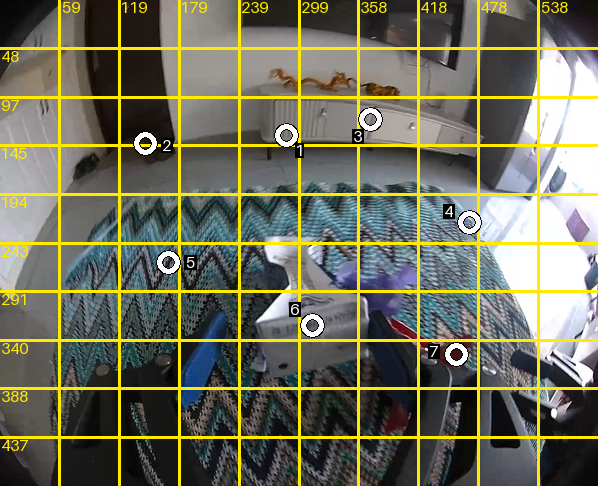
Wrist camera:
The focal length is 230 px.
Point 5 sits 22 cm from the camera.
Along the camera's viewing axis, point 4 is 30 cm out.
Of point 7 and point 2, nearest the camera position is point 7.
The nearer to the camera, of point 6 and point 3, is point 6.
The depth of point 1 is 117 cm.
